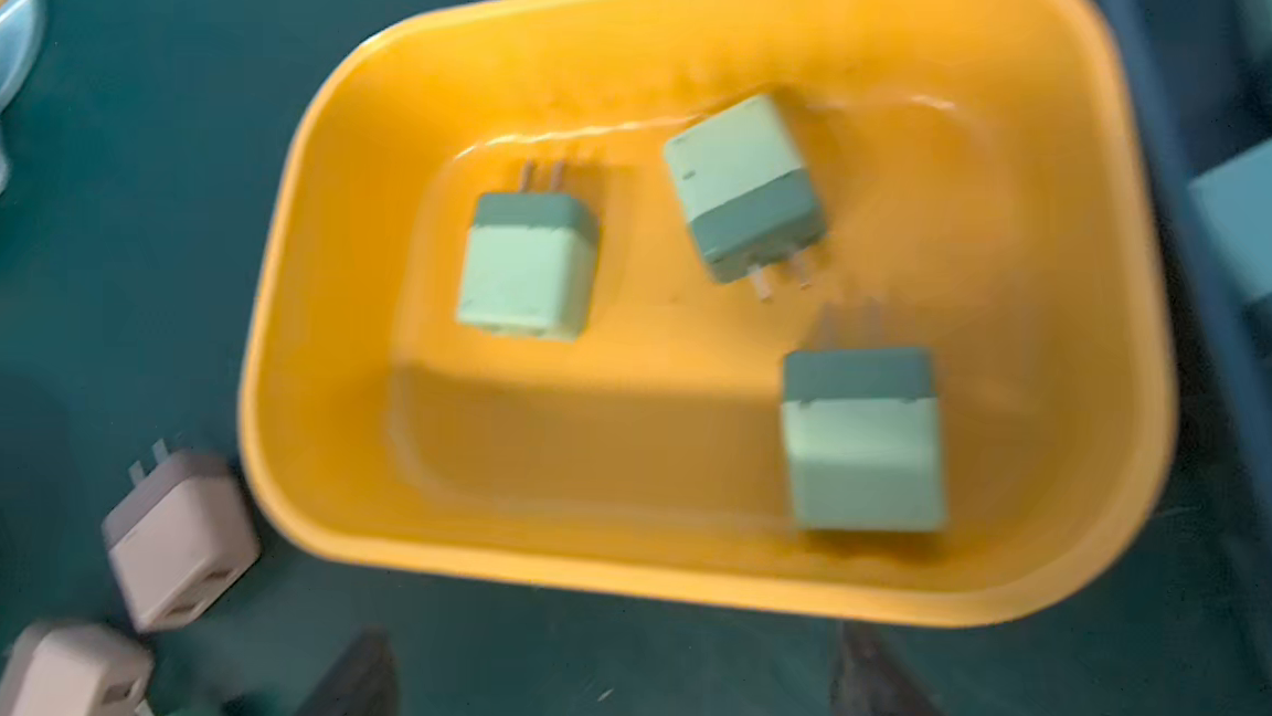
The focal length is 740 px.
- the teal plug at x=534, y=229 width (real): 4.6 cm
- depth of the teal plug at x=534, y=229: 25.8 cm
